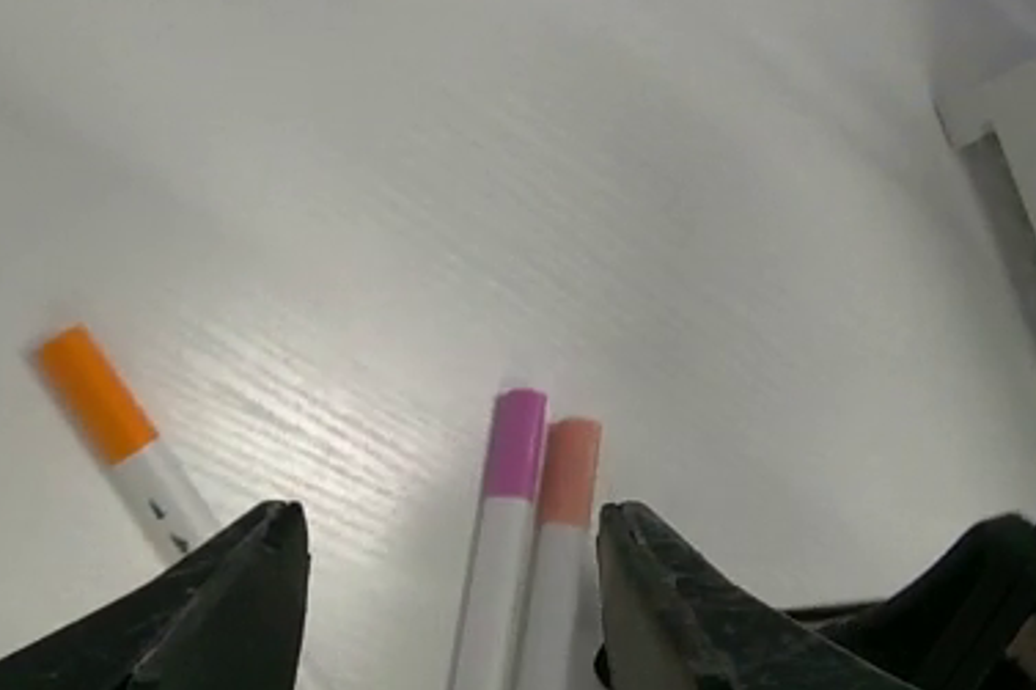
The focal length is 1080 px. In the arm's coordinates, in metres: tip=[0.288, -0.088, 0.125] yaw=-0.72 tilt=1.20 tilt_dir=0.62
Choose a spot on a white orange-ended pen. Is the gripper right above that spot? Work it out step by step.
White orange-ended pen: at (149, 482)
Spot straight below the gripper: (208, 582)
Gap right in the picture: about -0.016 m
Gap up in the picture: about 0.021 m
Picture right, in the arm's axes = (cos(yaw), sin(yaw)) = (cos(-0.72), sin(-0.72)) = (0.752, -0.659)
Picture up, in the arm's axes = (-sin(yaw), cos(yaw)) = (0.659, 0.752)
Move = gap right * picture right + gap up * picture up = -0.016 * (0.752, -0.659) + 0.021 * (0.659, 0.752) = (0.002, 0.026) m
Goal = tip + move = (0.288, -0.088) + (0.002, 0.026) = (0.290, -0.062) m
Distance to move = sqrt(0.002^2 + 0.026^2) = 0.026 m
Lined up (within 0.02 m)? 0.026 >= 0.02, so no
